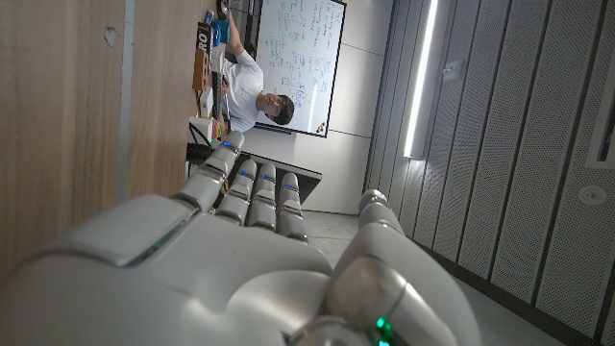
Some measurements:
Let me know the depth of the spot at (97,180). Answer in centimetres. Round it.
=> Its depth is about 22 centimetres.
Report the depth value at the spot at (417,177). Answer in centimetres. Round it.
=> 182 centimetres or so.
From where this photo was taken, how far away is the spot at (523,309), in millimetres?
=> Its depth is about 1071 millimetres.
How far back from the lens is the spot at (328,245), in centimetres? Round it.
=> About 160 centimetres.
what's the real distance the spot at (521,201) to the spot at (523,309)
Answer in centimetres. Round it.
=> That's roughly 50 centimetres.
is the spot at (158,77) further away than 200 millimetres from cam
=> Yes.
